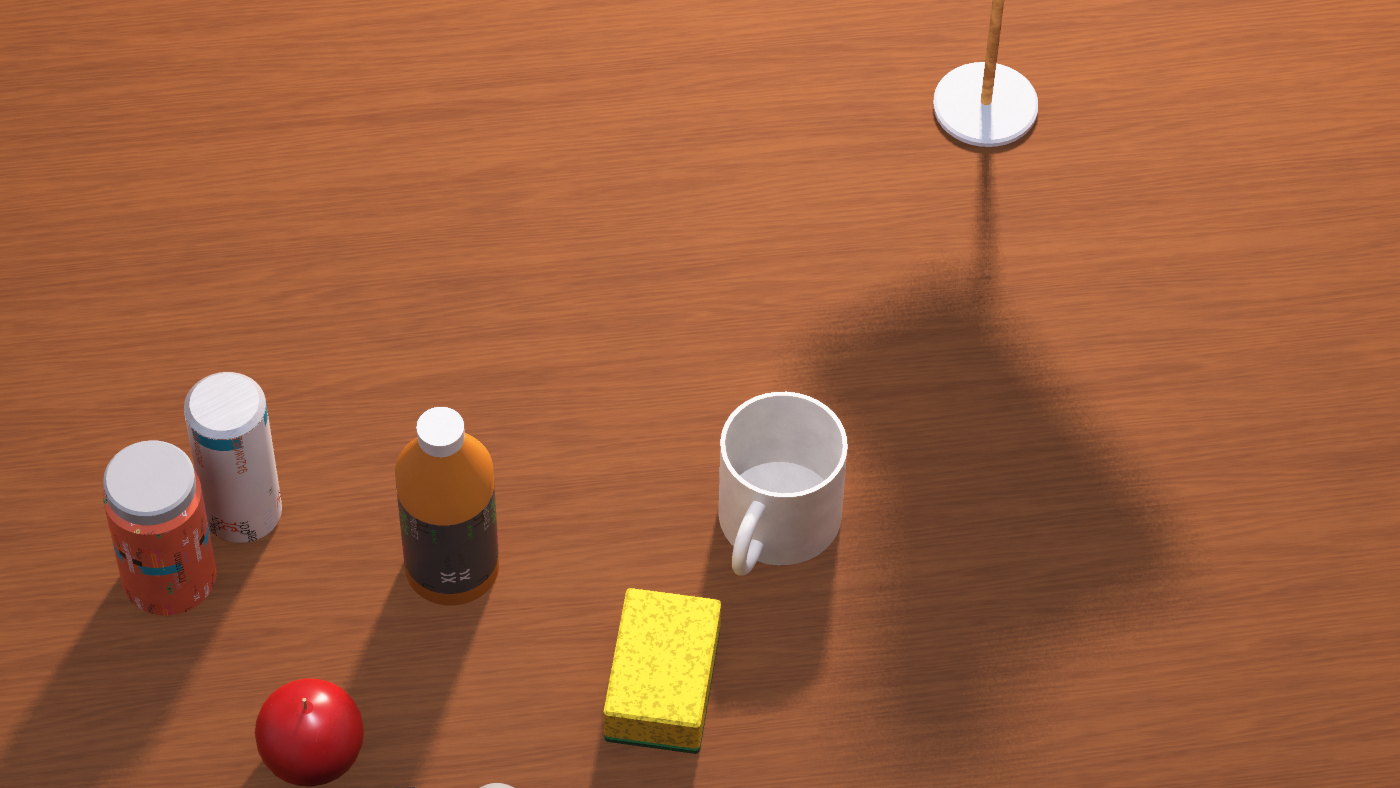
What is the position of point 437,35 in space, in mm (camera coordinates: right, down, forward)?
(-196, -267, 2688)

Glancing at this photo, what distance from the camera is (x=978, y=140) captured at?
2.628m

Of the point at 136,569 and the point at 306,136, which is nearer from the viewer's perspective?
the point at 136,569

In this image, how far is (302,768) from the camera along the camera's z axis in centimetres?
228.6

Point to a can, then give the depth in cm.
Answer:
(234, 456), 234.1 cm

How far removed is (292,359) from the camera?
99.17 inches

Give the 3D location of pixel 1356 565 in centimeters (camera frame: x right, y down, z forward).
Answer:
(44.3, 11.6, 243.3)

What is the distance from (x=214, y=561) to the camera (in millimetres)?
2401

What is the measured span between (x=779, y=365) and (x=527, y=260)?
0.200 meters

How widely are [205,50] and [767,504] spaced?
2.003 feet

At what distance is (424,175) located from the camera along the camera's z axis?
2613 mm

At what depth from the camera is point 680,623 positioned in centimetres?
235.7

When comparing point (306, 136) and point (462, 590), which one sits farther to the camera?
point (306, 136)

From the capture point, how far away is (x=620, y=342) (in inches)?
99.62

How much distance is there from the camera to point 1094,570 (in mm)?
2428

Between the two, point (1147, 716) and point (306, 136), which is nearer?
point (1147, 716)

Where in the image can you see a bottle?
(447, 511)

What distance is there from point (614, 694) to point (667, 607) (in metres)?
0.074

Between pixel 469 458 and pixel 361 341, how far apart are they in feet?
0.826
